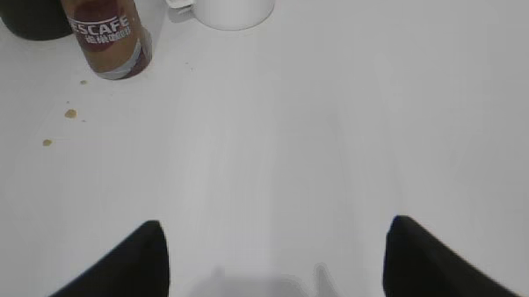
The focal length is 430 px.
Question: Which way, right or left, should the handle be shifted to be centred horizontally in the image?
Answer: right

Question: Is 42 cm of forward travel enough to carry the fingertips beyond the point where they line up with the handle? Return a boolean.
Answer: true

